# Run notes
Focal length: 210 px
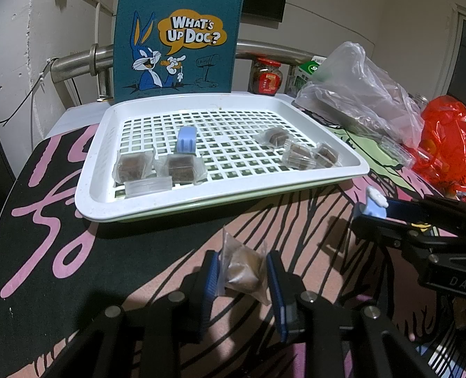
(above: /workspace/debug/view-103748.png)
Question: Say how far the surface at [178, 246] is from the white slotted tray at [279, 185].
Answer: approximately 3.7 inches

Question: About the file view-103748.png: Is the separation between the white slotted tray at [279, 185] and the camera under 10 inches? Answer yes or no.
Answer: yes

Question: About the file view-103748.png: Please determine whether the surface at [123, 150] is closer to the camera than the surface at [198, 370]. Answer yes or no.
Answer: no

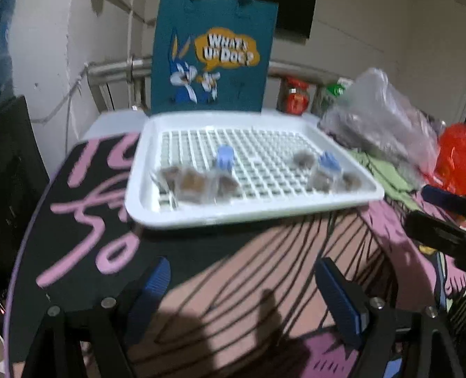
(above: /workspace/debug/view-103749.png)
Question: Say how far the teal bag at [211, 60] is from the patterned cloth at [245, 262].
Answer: approximately 16.1 inches

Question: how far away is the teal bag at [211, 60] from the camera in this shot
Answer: approximately 15.7 inches

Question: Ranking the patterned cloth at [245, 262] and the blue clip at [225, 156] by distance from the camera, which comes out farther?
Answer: the blue clip

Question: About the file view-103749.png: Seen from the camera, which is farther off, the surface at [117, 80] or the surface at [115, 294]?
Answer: the surface at [117, 80]

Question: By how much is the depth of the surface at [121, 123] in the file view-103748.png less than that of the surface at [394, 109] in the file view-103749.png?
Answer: 2.7 inches

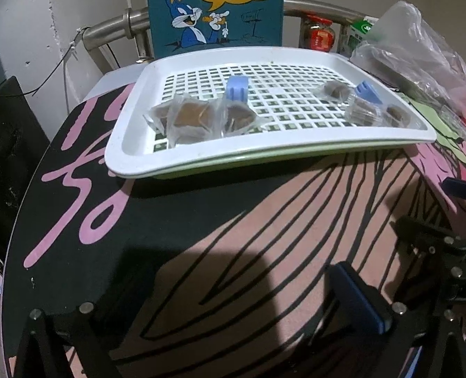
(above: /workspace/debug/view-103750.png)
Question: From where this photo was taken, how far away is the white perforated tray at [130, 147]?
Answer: approximately 5.7 inches

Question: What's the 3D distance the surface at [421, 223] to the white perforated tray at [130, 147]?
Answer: approximately 8.2 inches

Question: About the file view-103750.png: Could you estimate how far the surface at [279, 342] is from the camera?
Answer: approximately 3.3 inches

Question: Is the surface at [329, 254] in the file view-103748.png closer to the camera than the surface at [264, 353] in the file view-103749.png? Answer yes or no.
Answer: no

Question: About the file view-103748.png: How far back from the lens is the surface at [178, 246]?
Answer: approximately 6.2 inches

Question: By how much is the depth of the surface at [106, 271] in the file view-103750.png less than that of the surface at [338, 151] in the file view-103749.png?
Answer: 8.4 inches

